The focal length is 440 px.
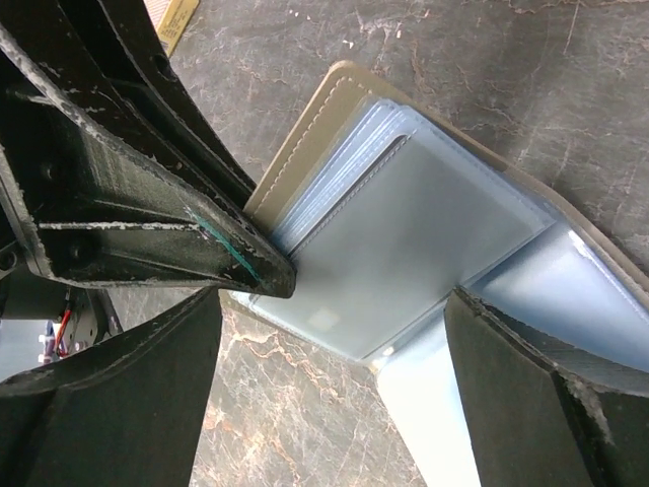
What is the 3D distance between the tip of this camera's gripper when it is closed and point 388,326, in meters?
0.03

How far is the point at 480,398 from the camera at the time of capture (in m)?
0.11

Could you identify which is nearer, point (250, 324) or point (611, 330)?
point (611, 330)

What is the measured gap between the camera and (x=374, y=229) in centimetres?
13.3

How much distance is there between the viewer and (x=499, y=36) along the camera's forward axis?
0.17 meters

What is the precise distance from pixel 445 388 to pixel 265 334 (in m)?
0.12

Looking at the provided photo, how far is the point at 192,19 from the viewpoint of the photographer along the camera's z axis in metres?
0.37

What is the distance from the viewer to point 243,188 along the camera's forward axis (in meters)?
0.14

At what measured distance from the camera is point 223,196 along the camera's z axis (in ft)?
0.45

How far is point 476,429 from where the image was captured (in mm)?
115

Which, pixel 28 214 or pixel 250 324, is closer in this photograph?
pixel 28 214

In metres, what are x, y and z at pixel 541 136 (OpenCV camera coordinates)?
(0.078, -0.039, 0.155)

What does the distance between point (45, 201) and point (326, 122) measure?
0.09 meters

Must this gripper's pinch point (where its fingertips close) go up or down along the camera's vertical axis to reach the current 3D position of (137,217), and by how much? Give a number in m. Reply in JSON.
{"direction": "up", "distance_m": 0.025}

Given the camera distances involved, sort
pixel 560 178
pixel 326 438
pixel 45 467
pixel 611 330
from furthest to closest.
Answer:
pixel 326 438, pixel 560 178, pixel 611 330, pixel 45 467

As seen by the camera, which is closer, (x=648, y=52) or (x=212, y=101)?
(x=648, y=52)

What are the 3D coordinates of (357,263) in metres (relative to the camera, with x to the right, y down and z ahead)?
(0.011, 0.006, 0.142)

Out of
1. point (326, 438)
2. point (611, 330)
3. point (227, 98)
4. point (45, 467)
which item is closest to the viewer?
point (45, 467)

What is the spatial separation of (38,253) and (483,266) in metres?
0.14

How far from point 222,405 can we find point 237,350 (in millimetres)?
36

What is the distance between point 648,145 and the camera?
0.432 feet

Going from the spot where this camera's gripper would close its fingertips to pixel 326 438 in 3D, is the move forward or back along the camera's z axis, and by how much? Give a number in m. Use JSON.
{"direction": "forward", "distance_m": 0.058}

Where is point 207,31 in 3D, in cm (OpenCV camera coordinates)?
(-9.3, -16.8, 35.0)

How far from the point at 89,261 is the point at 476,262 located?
130 millimetres

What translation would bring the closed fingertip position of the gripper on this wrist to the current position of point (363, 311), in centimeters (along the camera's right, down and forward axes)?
(1.1, 0.7, 0.7)

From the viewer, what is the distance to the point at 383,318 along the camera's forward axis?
0.16 metres

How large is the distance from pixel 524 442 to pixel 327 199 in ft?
0.26
